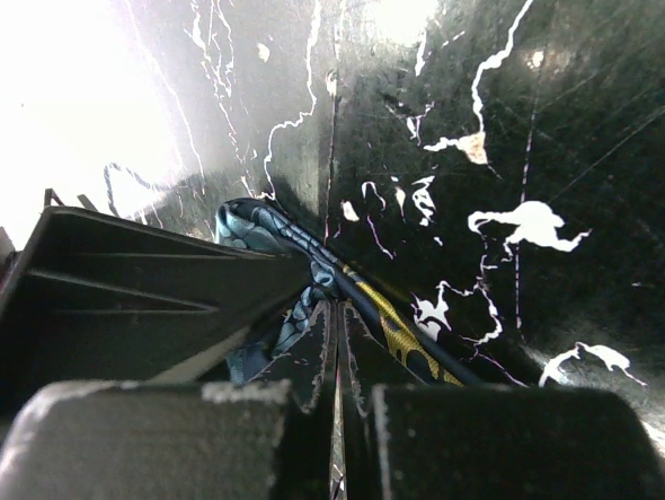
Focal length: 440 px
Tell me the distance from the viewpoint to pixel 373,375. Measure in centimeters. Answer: 8.3
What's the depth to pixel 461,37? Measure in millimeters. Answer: 74
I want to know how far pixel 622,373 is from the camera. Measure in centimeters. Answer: 8.2
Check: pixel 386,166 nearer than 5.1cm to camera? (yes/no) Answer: no
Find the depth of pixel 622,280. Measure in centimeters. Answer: 7.3
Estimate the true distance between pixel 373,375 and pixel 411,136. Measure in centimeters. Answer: 5.0
